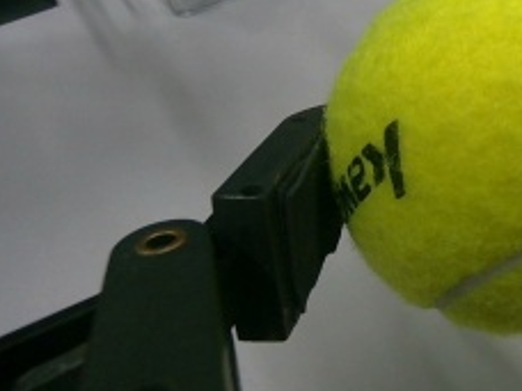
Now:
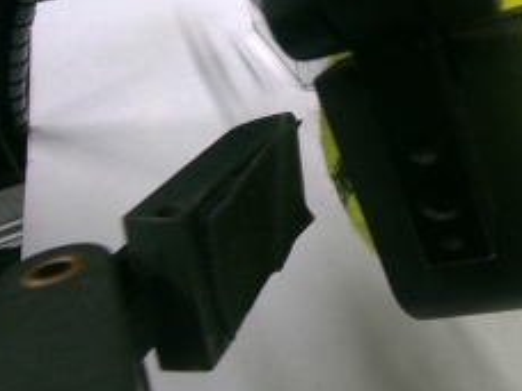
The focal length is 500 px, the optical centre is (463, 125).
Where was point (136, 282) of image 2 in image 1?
on the gripper
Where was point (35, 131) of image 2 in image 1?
out of view
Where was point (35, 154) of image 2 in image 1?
out of view
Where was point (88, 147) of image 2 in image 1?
out of view
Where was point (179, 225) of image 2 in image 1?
on the gripper
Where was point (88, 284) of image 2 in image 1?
on the gripper
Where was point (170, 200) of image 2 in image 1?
on the gripper
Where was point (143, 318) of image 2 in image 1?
on the gripper
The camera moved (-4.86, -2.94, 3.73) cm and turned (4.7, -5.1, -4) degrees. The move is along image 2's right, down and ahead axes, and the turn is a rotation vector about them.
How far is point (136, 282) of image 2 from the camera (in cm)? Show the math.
Match in image 1: it moves with the camera, so can't triangulate
Estimated depth: about 7.7 cm
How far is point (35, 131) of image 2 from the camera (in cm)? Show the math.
Match in image 1: out of view, so can't triangulate
Estimated depth: about 22.4 cm
